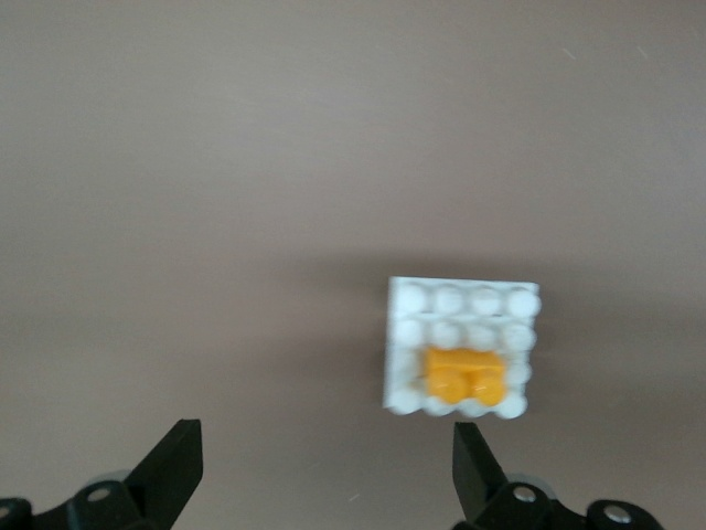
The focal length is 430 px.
What margin of depth does the spot at (265, 428) have over the spot at (224, 154)? Round it. Answer: 0.06m
Please report the distance between the lens and the spot at (578, 303). Round it. Answer: 0.39m
What's the depth of the spot at (95, 106) in this frame? Round it. Answer: 0.36m
Less than 0.2m from the camera: is that where the spot at (512, 98) is? Answer: Nope
Calculate the distance from the spot at (265, 428) to the spot at (512, 98). Round it. Answer: 0.38m
